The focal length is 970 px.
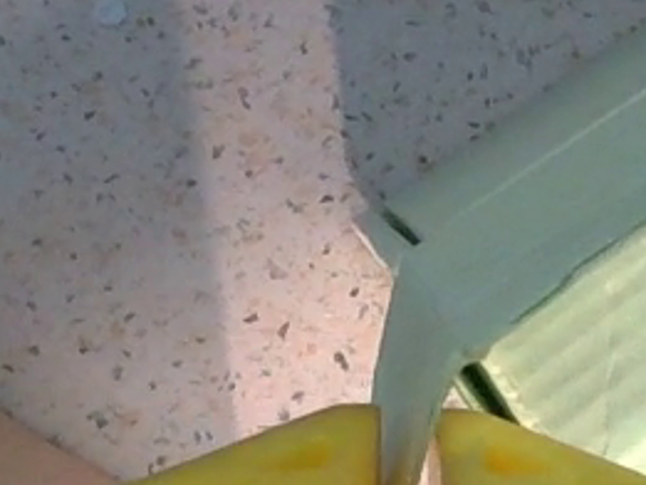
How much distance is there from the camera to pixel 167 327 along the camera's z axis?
220 mm

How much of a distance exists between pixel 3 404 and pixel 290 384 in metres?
0.063

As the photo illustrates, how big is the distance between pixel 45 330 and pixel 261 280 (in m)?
0.048

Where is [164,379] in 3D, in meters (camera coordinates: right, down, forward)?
(-0.034, 0.029, 0.220)

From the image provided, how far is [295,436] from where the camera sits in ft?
0.281

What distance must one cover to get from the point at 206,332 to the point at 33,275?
0.040 metres

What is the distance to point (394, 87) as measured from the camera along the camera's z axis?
0.215m

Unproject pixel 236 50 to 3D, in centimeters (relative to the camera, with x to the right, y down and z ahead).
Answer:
(-1.9, -4.3, 21.6)

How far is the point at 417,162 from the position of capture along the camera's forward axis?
0.709 ft

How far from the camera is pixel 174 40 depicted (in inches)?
8.54

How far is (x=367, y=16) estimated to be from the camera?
21.5 centimetres

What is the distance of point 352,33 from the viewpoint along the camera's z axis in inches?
8.47

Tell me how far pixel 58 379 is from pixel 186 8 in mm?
87

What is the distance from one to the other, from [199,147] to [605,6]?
0.098 meters

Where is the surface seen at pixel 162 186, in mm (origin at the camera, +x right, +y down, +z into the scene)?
(-36, -13, 218)

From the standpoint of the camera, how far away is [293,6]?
0.215m

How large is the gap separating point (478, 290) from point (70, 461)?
0.477 ft

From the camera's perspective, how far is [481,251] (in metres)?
0.098
